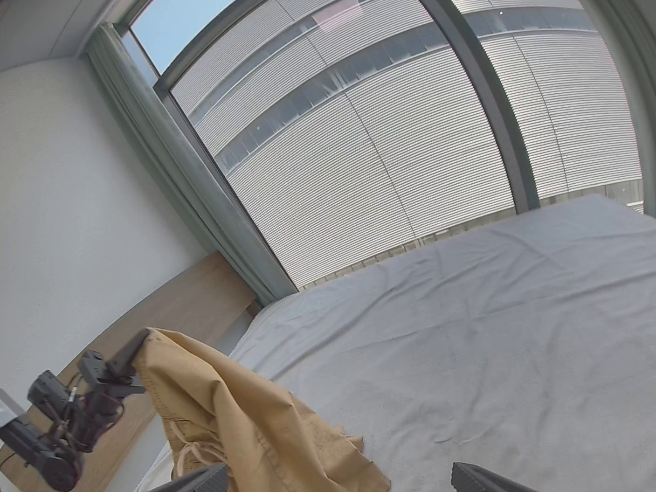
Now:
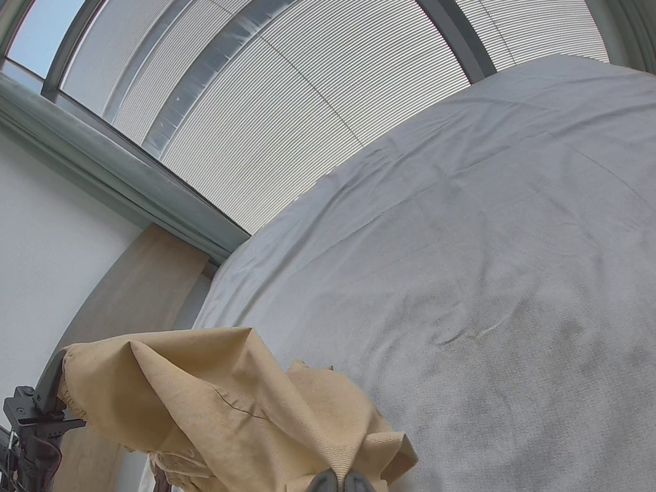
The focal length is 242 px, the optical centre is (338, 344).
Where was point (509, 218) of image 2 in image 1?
[502, 368]
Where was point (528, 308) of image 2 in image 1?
[492, 433]
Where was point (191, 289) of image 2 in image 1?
[234, 321]
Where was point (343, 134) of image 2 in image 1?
[399, 230]
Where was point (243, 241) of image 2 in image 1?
[290, 293]
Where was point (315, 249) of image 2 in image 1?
[360, 338]
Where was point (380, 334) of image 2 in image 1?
[399, 424]
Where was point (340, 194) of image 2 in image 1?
[387, 293]
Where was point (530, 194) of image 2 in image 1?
[522, 352]
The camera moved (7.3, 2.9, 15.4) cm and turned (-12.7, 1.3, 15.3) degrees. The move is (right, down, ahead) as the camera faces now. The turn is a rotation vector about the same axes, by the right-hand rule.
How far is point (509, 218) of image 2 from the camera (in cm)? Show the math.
Match in image 1: (502, 368)
Lens distortion: too large to triangulate
Depth by eye: about 23.2 cm
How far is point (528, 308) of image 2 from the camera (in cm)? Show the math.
Match in image 1: (492, 433)
Lens distortion: too large to triangulate
Depth by eye: about 18.2 cm
